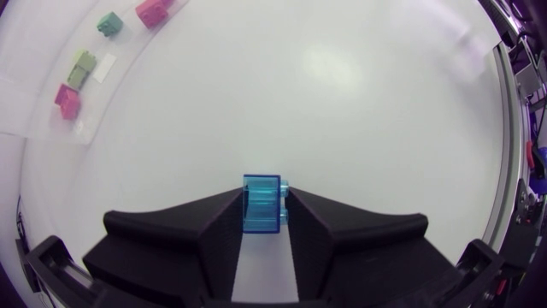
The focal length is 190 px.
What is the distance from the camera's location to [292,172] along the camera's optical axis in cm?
13.2

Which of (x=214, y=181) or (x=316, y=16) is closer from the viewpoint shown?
(x=214, y=181)

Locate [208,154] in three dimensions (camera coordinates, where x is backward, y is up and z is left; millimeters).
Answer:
(-140, -11, 42)

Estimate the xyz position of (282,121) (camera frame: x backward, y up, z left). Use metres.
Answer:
(-0.140, 0.013, -0.012)

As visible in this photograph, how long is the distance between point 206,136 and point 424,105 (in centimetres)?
19.2

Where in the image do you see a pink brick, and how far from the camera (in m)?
(152,11), 0.157 m

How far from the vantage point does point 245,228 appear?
10.1cm

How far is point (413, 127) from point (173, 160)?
200 millimetres

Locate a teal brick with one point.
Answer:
[108, 24]

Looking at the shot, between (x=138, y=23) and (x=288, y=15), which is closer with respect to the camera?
(x=288, y=15)

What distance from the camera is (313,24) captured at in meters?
0.157

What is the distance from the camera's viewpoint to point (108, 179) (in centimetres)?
14.6

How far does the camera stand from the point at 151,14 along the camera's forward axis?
160mm

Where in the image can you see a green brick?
[83, 64]

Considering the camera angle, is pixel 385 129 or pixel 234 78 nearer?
pixel 385 129

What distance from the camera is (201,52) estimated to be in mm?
162

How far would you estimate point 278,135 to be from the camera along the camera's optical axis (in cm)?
13.8

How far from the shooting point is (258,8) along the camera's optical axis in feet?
0.552

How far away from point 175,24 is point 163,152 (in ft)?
0.488

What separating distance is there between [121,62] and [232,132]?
0.179 metres
